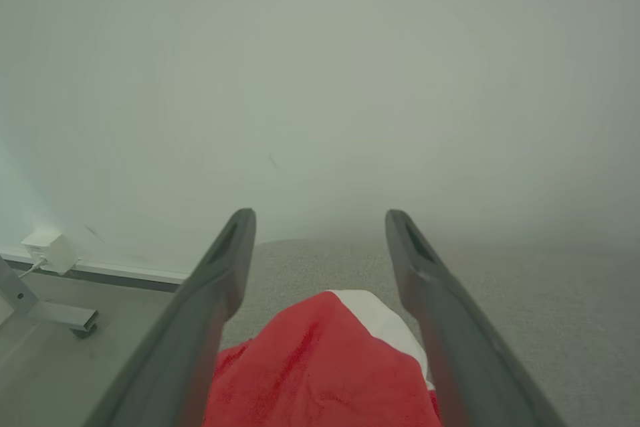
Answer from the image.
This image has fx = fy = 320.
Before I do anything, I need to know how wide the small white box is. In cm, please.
9.1

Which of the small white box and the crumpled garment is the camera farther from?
small white box

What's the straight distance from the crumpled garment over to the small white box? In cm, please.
74.7

